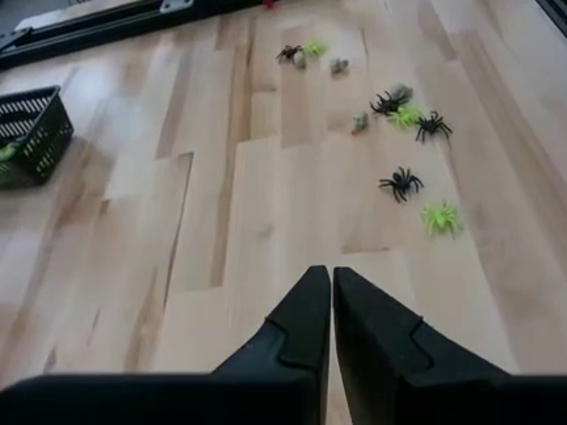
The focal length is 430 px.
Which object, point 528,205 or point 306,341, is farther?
point 528,205

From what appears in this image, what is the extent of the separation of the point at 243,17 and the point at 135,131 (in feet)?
0.751

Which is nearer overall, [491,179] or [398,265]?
[398,265]

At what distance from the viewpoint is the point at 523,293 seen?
0.251 m

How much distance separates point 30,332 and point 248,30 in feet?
1.361

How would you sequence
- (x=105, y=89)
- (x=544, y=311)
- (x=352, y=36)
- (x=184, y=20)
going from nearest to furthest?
(x=544, y=311) → (x=352, y=36) → (x=105, y=89) → (x=184, y=20)

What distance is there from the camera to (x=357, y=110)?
0.393 m

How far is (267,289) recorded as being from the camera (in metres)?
0.299

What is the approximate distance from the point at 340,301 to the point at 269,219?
0.823 feet

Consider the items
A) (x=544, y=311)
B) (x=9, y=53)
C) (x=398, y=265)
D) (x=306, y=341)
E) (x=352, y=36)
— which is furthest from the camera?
(x=9, y=53)

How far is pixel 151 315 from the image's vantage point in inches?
12.19

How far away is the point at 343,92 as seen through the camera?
41.4 centimetres

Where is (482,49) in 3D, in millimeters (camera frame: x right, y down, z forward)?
(192, -158, 403)

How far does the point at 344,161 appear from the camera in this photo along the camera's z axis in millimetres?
357

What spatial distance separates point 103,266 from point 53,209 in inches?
4.31

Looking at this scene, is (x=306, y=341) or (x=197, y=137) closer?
(x=306, y=341)

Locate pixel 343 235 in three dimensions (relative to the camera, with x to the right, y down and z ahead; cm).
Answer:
(4.4, 1.7, 31.1)

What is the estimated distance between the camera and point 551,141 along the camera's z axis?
315mm

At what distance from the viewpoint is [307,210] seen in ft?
1.096

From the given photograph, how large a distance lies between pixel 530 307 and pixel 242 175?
24.2 centimetres

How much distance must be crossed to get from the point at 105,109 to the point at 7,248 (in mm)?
196

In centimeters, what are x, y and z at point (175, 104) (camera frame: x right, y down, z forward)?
(-12.1, -12.1, 47.7)

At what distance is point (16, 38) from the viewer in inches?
26.26
